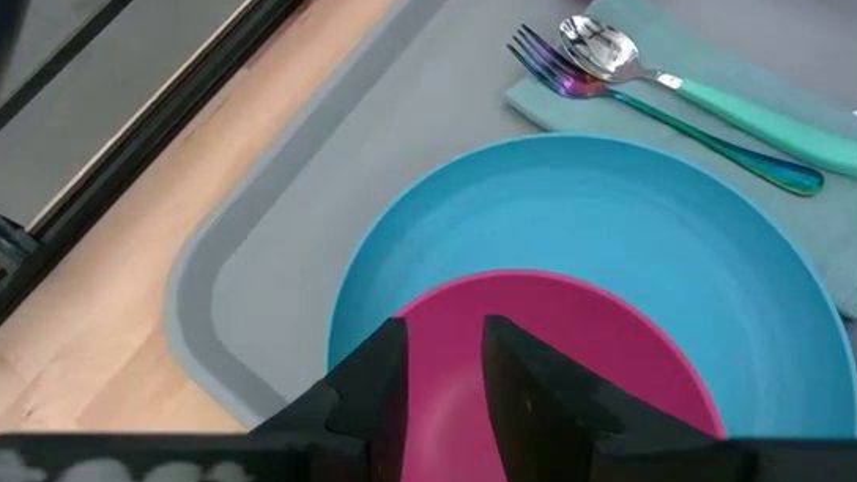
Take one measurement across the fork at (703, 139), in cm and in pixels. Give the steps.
Physical size: about 21.0 cm
Endpoints: (511, 44), (813, 194)
Size in pixels = sqrt((813 - 511)^2 + (194 - 44)^2) = 337 px
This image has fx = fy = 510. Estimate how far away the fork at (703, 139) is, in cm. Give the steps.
Distance = focal length * physical size / size in pixels = 510 * 21.0 / 337 = 31.8 cm
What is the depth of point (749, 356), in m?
0.264
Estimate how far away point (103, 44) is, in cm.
157.9
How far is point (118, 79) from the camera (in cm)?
151.9
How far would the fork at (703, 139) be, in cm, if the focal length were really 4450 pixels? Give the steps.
Distance = focal length * physical size / size in pixels = 4450 * 21.0 / 337 = 277.3 cm
